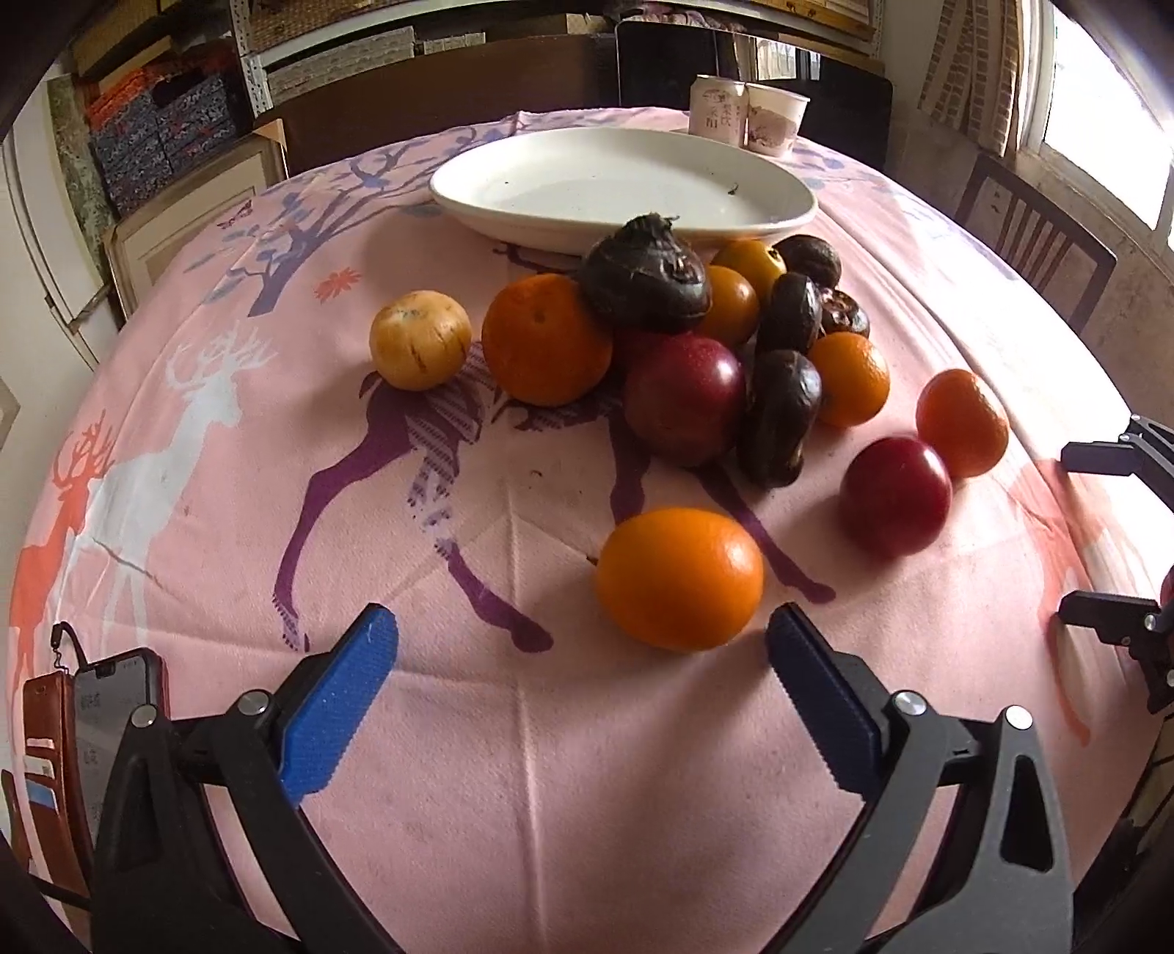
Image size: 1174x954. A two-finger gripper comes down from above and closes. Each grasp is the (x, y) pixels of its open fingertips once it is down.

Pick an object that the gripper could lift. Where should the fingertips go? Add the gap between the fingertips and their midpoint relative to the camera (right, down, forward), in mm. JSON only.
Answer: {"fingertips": [[667, 504], [684, 696]], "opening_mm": 54, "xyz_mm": [25, 29, 113]}

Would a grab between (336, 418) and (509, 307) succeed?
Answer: Yes

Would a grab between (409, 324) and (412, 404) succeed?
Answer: Yes

